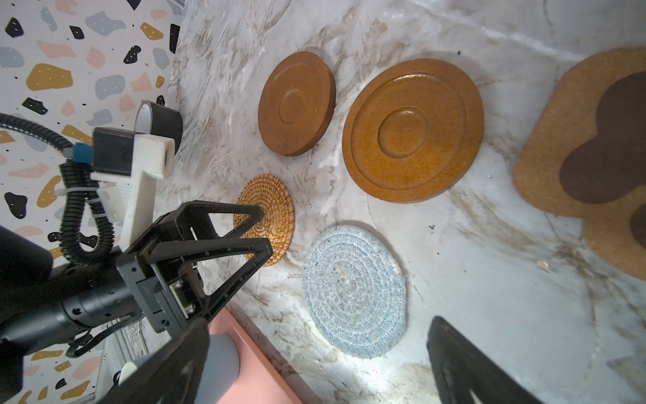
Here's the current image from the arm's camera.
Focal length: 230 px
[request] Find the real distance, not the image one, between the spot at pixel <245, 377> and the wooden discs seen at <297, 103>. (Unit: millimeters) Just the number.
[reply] 317
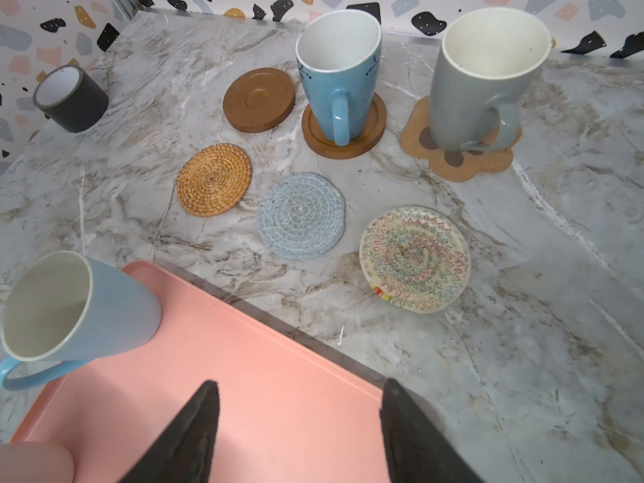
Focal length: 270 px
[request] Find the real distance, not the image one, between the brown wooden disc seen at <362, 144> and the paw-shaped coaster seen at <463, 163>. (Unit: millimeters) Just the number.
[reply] 113
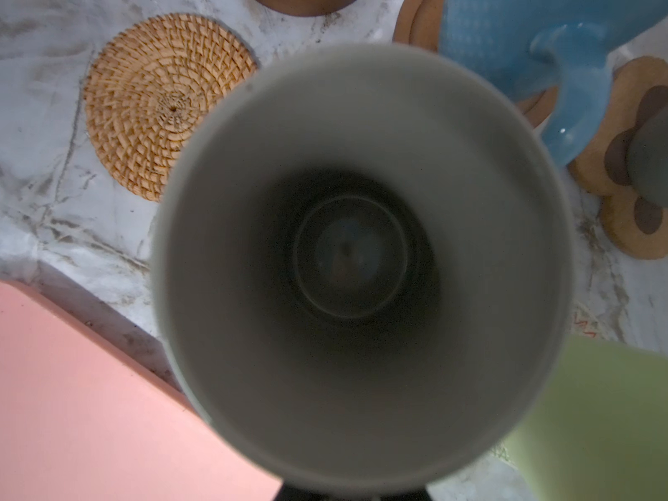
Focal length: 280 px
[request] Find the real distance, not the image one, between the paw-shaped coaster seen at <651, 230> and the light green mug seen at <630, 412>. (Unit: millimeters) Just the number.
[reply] 147
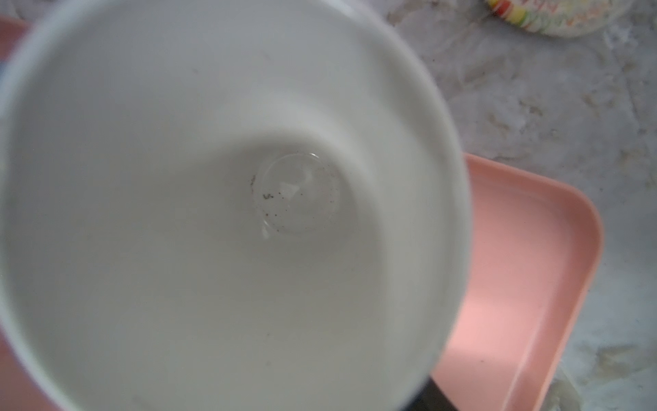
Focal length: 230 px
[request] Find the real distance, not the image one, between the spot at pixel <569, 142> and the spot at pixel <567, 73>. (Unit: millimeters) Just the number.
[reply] 38
